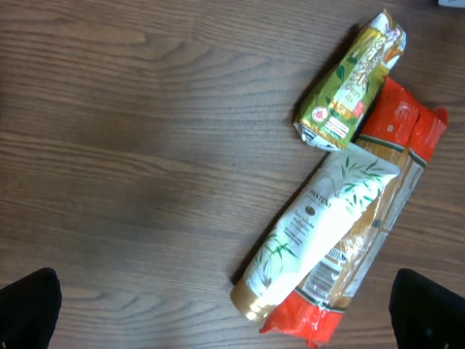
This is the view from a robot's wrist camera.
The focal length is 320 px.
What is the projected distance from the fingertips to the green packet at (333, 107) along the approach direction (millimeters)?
229 mm
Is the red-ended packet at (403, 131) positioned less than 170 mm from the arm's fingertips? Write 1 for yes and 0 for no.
0
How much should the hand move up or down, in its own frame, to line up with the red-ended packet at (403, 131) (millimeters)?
down 24 mm
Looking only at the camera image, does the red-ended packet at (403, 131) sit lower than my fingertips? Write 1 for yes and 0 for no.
0
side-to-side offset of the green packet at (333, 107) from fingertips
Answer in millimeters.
right 109 mm
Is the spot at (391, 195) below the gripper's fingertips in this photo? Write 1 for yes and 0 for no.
0
